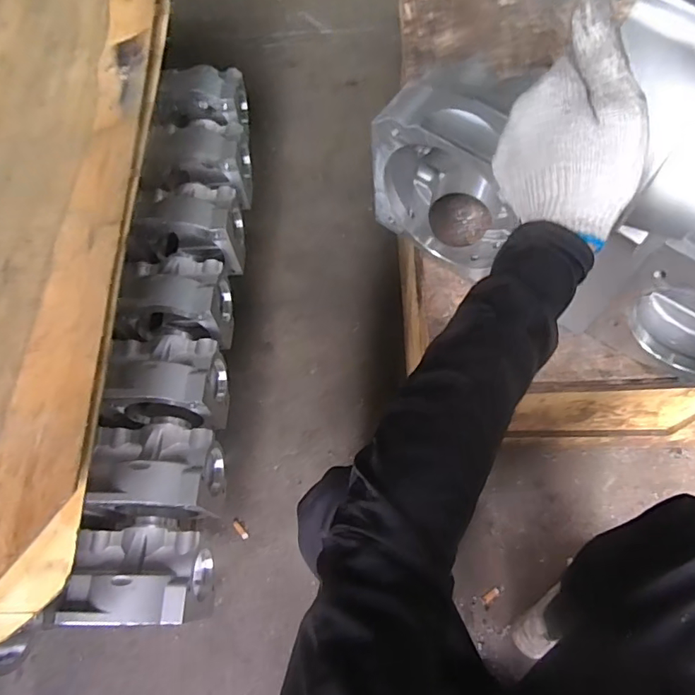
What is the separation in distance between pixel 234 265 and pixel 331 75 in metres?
0.79

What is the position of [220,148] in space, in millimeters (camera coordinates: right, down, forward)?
(-231, -351, 1012)

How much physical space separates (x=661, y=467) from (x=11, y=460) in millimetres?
1102

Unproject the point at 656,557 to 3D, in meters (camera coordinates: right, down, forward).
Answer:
(0.347, 0.237, 0.513)

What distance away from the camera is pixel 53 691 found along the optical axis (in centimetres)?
83.9

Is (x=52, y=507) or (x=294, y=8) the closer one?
(x=52, y=507)

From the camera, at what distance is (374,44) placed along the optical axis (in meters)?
1.50

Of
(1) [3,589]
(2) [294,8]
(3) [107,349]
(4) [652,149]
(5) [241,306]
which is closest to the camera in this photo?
(4) [652,149]

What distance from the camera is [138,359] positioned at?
2.595 ft

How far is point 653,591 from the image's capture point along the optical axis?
1.595ft

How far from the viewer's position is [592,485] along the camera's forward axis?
3.142 ft

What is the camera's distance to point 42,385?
0.59m

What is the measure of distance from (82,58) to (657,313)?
0.86 metres

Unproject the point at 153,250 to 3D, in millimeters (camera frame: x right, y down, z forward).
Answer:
(-363, -168, 1003)

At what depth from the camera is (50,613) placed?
63.0cm

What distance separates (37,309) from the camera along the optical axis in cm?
63.2

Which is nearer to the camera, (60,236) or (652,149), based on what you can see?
(652,149)

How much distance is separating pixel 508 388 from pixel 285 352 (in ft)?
2.88

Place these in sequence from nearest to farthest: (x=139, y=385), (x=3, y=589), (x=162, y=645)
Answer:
(x=3, y=589), (x=139, y=385), (x=162, y=645)

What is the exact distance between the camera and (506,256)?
34.6 cm

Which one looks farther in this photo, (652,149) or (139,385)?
(139,385)

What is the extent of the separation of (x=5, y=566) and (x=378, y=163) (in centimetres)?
57.5

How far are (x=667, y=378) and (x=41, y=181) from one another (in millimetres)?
822
